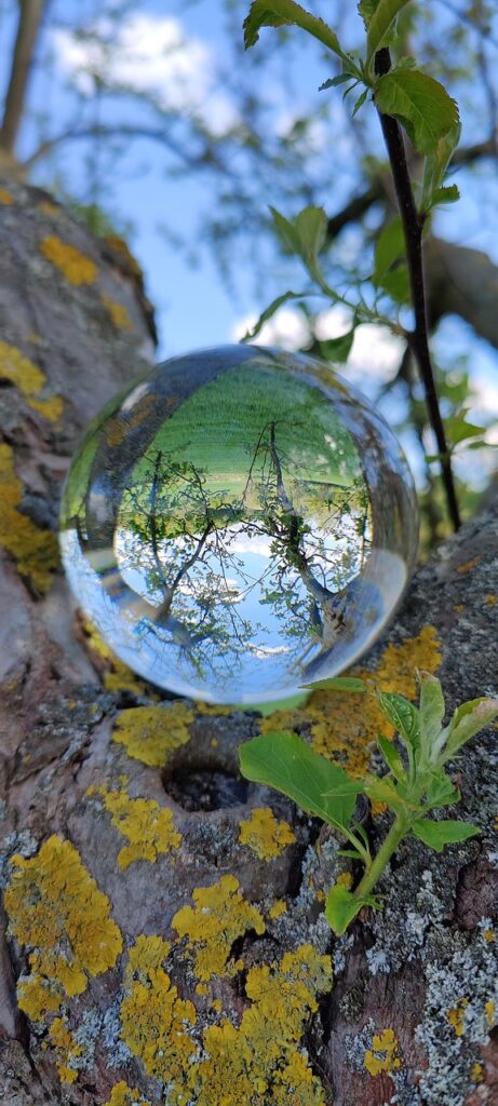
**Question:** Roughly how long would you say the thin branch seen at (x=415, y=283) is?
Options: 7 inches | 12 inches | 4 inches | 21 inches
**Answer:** 4 inches

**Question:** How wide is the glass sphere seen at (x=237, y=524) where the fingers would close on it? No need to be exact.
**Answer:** 3 inches

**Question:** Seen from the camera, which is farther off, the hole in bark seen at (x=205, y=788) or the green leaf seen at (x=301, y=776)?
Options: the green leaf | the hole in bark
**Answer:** the hole in bark

